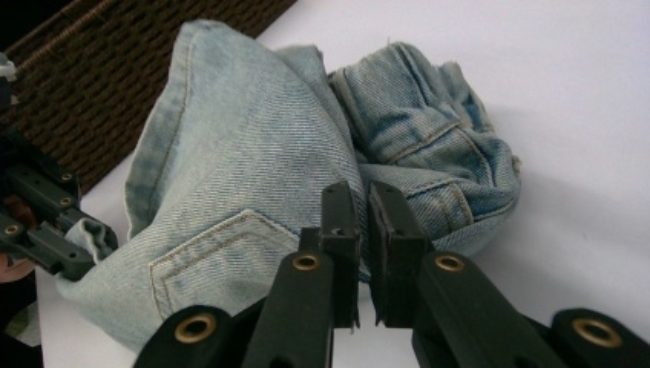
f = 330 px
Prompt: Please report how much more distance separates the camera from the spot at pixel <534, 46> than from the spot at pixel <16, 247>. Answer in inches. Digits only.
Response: 1.6

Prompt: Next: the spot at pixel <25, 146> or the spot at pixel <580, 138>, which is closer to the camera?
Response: spot at pixel <580, 138>

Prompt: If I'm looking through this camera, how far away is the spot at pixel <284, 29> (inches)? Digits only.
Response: 16.0

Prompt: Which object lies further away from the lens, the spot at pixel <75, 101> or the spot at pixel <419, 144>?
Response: spot at pixel <75, 101>

